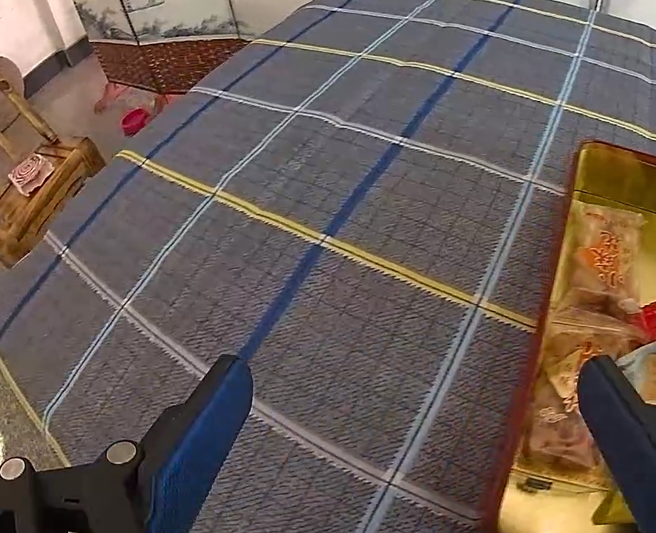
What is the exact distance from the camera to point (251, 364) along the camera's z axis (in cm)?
24.0

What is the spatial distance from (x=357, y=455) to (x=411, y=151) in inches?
8.61

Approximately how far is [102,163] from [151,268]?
0.958m

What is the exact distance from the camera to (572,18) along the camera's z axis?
0.423m

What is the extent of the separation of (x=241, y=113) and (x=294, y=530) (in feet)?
1.115

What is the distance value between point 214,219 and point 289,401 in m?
0.147

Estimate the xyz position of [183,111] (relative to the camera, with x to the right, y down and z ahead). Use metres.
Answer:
(-0.152, -0.152, 0.410)

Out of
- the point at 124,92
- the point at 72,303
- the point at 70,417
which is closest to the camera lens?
the point at 70,417

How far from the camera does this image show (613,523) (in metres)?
0.146

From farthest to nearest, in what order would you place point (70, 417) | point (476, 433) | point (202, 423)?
point (70, 417)
point (476, 433)
point (202, 423)

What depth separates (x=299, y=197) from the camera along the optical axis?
307 millimetres

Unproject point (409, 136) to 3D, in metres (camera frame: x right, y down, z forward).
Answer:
(0.062, -0.102, 0.326)

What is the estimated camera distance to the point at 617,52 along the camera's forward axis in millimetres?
368

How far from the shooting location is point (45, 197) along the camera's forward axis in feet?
3.107

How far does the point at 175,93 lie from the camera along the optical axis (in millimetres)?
1553

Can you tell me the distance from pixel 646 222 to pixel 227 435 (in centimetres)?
28.4

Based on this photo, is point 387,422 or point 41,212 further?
point 41,212

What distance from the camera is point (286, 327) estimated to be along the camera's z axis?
0.250 meters

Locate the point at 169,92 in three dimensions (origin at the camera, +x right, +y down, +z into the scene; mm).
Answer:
(-656, -664, 1565)

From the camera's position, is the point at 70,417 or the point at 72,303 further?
the point at 72,303

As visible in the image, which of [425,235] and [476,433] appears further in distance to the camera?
[425,235]

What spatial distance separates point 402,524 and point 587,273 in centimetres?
16.2

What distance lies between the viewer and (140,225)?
323mm
